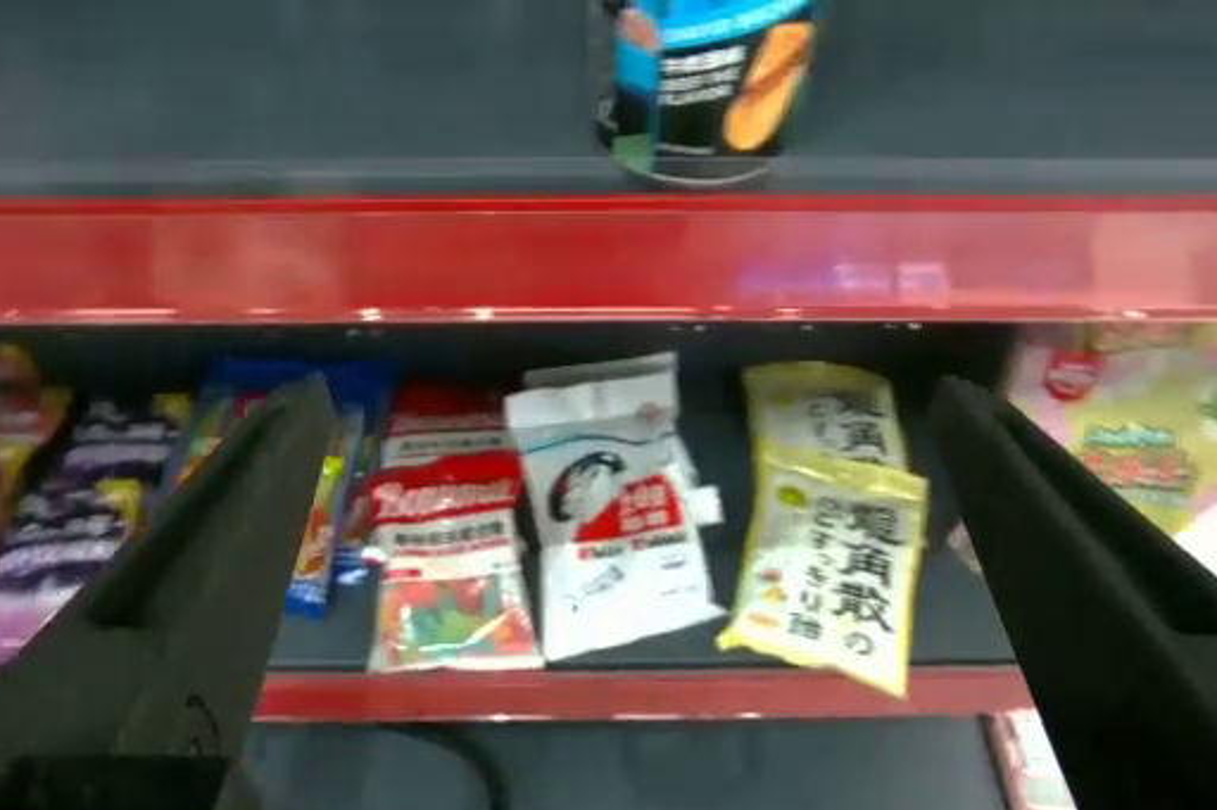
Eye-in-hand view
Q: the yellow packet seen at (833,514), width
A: around 12.5 centimeters
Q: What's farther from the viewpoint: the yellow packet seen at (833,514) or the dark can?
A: the yellow packet
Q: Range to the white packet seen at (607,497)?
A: around 61.3 centimeters
